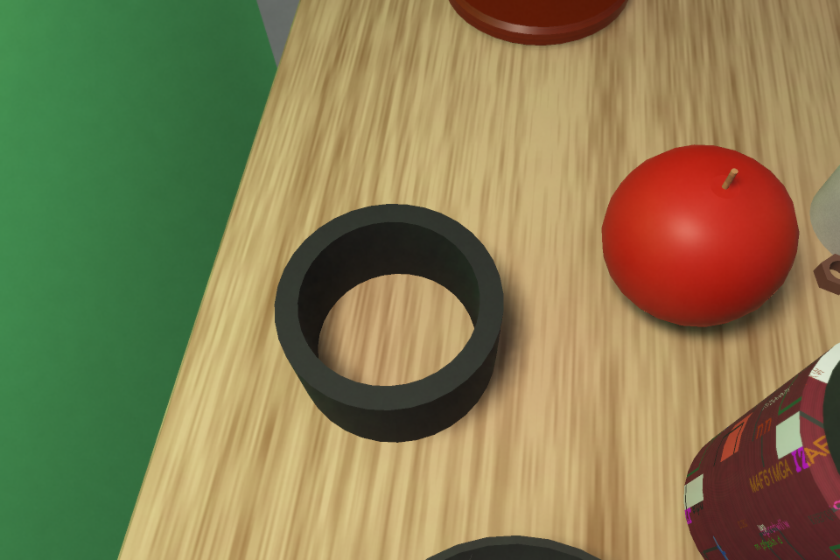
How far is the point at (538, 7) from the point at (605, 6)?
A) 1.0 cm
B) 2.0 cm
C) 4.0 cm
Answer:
C
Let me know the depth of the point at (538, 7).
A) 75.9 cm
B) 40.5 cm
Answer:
B
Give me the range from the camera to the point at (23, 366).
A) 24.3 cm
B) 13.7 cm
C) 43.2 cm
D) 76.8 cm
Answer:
C
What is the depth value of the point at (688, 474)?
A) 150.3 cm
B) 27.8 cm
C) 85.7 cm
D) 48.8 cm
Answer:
B
